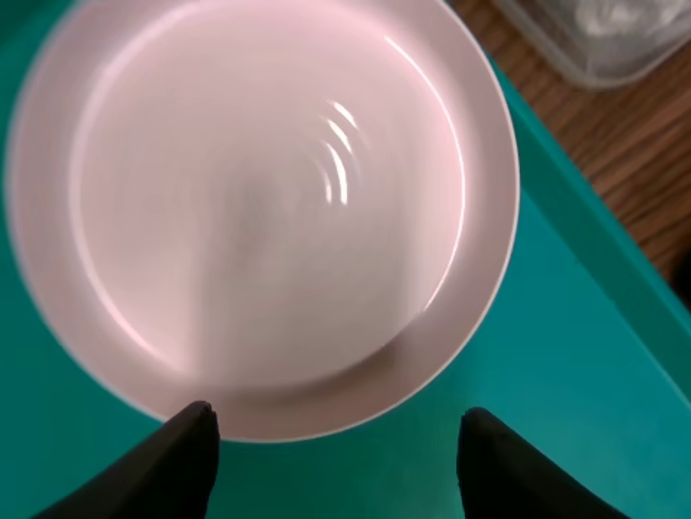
### to get to the white plate at x=262, y=156, which way does the gripper go and how far on each axis
left by 2.9 cm, then up by 2.8 cm, then forward by 11.1 cm

### In the left-right direction, how far is the teal tray at x=592, y=362 from the fingers?
right by 10.6 cm

### Find the depth of the teal tray at x=592, y=362.
19.4 cm

